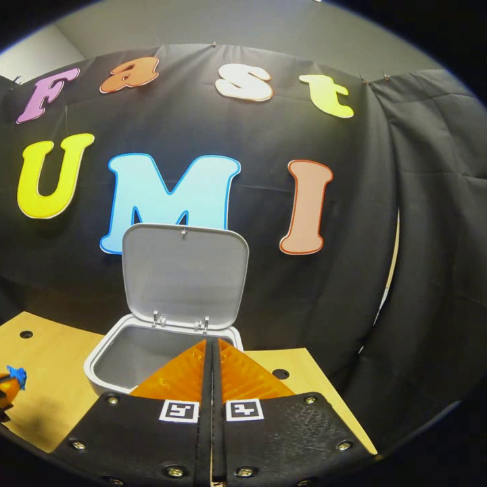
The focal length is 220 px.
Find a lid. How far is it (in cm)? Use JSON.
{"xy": [184, 261], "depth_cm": 30.9}
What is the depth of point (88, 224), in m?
0.520
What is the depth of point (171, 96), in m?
0.481
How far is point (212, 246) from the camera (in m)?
0.299
